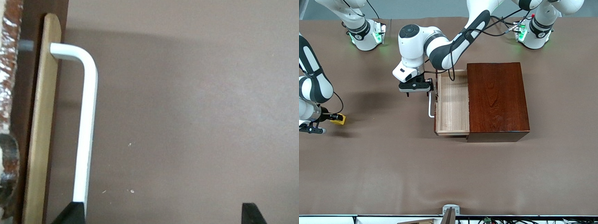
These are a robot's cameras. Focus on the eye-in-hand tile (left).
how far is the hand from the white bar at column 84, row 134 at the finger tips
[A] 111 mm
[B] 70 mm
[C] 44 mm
B
